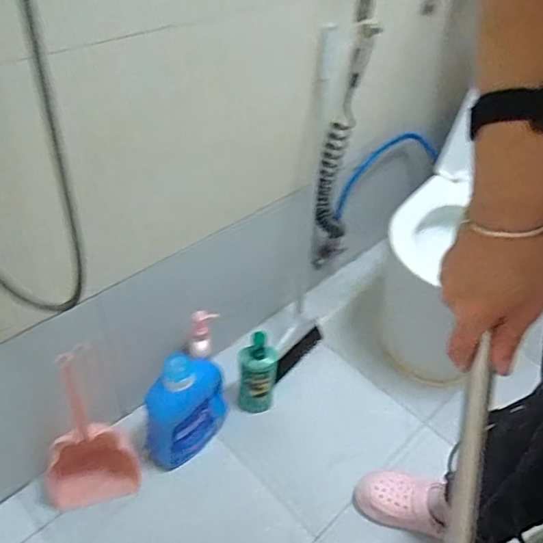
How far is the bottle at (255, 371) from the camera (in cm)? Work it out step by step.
Edge pixels: (258, 330), (257, 413)
Physical size: about 20.0 cm
Apparent size = sqrt((258 - 257)^2 + (413 - 330)^2) = 83 px
Focal length: about 530 px
Depth = focal length * physical size / apparent size = 530 * 20.0 / 83 = 127.7 cm
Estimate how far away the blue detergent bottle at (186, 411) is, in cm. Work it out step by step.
Edge pixels: (177, 352), (177, 468)
Physical size: about 25.9 cm
Apparent size = 468 - 352 = 116 px
Depth = focal length * physical size / apparent size = 530 * 25.9 / 116 = 118.3 cm
